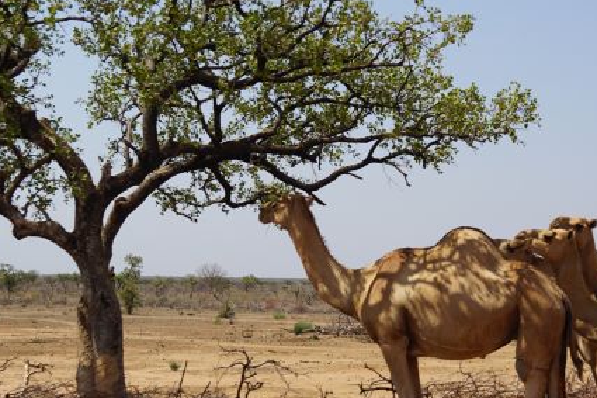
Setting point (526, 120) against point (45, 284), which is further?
point (45, 284)

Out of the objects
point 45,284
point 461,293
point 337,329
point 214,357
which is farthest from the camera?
point 45,284

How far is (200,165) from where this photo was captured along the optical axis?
1022cm

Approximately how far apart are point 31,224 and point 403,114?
422 cm

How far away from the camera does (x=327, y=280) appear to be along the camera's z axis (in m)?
9.80

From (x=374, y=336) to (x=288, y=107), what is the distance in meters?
2.69

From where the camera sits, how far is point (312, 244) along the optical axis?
9.94 meters

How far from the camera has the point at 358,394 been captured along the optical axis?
18.4 meters

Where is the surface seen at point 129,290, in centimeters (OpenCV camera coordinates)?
(-735, 402, 3989)

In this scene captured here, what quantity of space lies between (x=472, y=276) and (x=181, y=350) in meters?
19.2

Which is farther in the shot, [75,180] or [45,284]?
[45,284]

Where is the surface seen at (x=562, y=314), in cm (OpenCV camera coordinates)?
(266, 116, 890)

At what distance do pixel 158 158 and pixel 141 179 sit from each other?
0.34 meters

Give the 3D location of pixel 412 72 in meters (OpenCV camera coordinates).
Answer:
(1.29, -1.42, 10.06)

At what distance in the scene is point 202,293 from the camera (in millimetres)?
70117

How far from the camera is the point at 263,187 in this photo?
10.6m

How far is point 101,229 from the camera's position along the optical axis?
10.0 meters

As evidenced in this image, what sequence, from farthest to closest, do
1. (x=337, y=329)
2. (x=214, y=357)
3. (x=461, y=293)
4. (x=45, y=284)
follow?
(x=45, y=284) > (x=337, y=329) > (x=214, y=357) > (x=461, y=293)

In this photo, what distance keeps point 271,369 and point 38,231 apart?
12.6m

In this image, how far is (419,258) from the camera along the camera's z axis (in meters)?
9.48

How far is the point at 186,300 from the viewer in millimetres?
61999

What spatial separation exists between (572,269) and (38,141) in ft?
19.2
